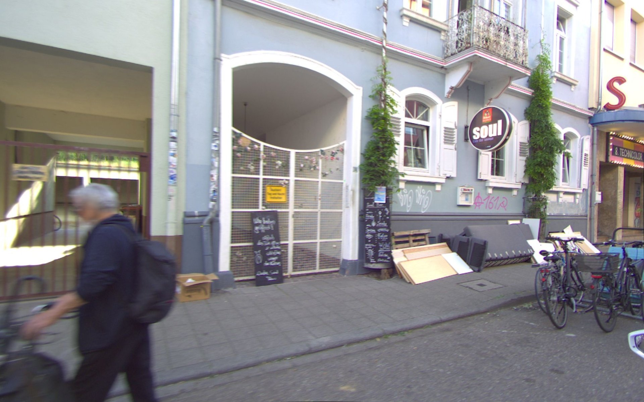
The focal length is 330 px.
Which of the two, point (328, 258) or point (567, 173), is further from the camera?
point (567, 173)

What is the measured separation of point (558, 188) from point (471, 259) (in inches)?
224

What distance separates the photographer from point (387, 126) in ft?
22.6

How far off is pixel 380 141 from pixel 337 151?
0.97 meters

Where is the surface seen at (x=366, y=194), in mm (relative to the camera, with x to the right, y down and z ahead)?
(821, -164, 6415)

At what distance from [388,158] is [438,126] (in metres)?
1.91

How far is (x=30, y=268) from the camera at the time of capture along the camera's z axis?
5.95m

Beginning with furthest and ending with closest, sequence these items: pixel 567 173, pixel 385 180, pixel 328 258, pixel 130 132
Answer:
1. pixel 567 173
2. pixel 130 132
3. pixel 328 258
4. pixel 385 180

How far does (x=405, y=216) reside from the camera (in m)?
7.25

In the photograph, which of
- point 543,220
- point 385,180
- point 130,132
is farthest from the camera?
point 543,220

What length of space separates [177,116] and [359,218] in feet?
12.0

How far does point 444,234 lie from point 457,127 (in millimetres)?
2568

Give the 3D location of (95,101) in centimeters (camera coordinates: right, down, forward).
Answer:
(-529, -227, 764)

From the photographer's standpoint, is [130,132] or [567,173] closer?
[130,132]

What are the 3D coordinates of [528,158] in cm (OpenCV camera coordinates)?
(582, -123, 941)

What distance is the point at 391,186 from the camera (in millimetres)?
6822

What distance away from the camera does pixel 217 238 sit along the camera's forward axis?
17.1ft

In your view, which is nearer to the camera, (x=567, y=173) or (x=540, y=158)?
(x=540, y=158)

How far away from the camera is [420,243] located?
7.12m

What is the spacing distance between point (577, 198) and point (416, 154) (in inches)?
252

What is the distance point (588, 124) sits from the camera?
449 inches

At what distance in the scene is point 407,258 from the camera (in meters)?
6.43

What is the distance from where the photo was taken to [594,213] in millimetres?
13041
